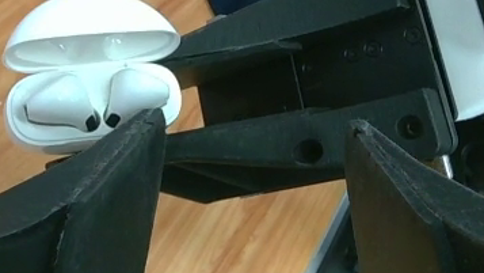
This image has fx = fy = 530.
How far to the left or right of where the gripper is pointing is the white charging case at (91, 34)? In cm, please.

4.2 cm left

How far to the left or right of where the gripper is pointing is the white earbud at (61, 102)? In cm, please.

4.9 cm left

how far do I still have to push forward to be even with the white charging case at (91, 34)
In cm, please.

1.1 cm

